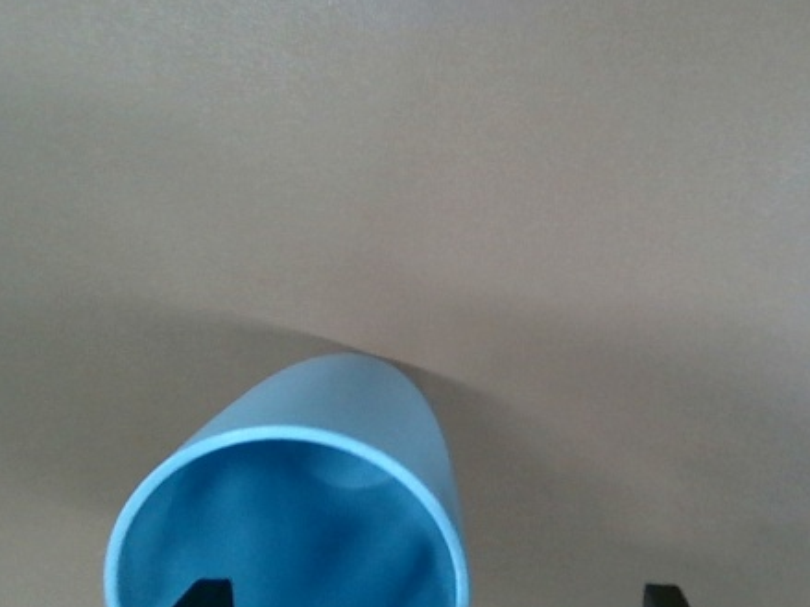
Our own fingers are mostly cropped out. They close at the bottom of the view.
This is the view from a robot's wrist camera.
Left or right: which way must the jaws travel to line up with the light-blue cup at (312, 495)?
a. left
b. right
a
How far in front of the end effector tip, along its axis, is the light-blue cup?
a. 3.4 inches
b. 1.7 inches
a
